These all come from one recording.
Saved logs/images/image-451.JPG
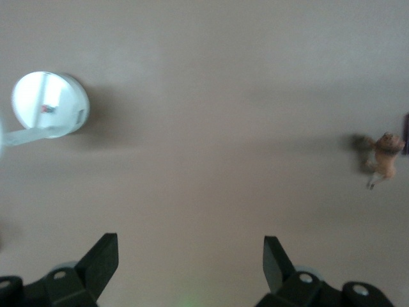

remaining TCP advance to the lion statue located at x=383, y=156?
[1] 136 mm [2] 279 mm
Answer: 2
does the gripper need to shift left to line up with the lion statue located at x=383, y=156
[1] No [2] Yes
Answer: 1
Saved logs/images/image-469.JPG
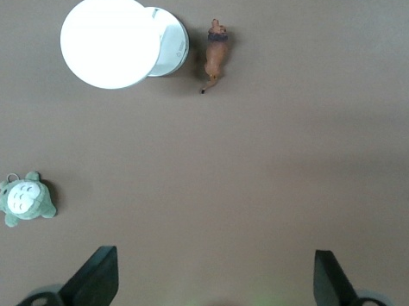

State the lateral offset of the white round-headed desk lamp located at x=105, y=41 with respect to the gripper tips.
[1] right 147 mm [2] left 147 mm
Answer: 2
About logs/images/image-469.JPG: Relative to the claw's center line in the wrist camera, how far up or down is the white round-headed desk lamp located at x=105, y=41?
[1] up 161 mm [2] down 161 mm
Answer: 1
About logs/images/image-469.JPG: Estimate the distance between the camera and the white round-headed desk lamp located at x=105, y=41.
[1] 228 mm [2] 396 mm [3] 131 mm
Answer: 2
